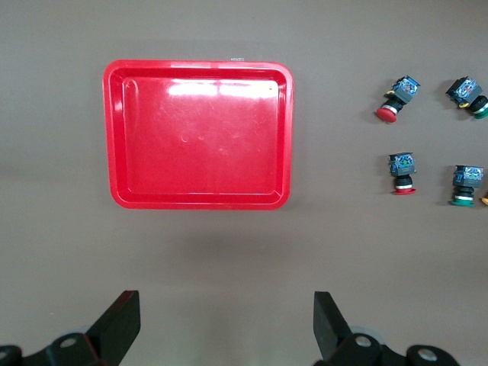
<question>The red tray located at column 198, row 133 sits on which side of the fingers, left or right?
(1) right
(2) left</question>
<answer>2</answer>
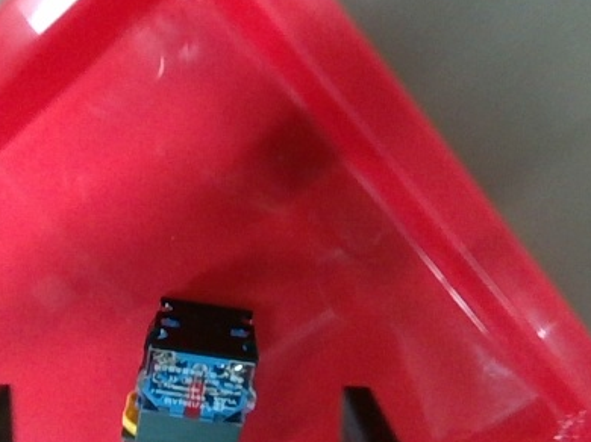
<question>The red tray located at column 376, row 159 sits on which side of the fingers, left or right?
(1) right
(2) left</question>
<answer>1</answer>
